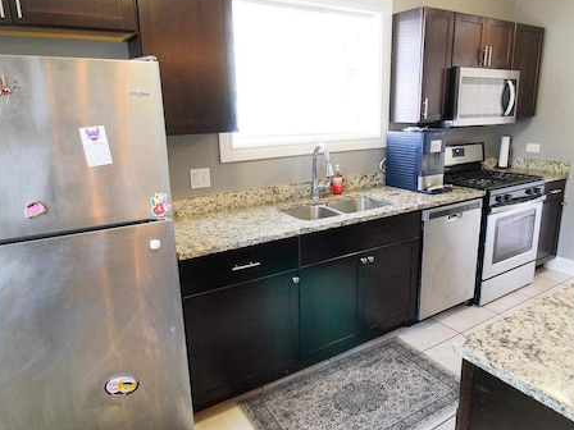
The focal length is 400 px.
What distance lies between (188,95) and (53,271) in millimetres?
1041

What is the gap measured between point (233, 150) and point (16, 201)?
1.37m

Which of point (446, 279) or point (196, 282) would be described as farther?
point (446, 279)

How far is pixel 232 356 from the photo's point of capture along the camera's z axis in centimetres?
203

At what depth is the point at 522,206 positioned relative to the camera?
10.2ft

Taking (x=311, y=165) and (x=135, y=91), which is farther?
(x=311, y=165)

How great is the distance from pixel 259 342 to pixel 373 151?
1.77 metres

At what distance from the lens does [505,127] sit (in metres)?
3.94

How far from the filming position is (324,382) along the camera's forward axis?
2.28 metres

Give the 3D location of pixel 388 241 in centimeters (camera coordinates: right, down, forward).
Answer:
(64, 16, 247)

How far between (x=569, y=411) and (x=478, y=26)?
3.12 metres

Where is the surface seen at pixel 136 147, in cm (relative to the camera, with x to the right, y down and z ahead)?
(-54, -24, 145)

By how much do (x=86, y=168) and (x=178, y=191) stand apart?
1.00 m

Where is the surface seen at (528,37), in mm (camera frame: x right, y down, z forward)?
(2120, -1556, 3423)

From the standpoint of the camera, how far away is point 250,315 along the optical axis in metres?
2.03

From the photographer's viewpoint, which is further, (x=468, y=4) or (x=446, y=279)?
(x=468, y=4)

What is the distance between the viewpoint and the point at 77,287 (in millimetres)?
1435

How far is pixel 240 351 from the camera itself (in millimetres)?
2045

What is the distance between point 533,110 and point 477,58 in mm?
997

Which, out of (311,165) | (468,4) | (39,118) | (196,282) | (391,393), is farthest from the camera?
(468,4)

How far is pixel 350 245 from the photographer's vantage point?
7.53ft

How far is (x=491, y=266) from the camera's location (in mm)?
3048

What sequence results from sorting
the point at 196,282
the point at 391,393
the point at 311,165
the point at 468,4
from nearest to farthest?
the point at 196,282
the point at 391,393
the point at 311,165
the point at 468,4
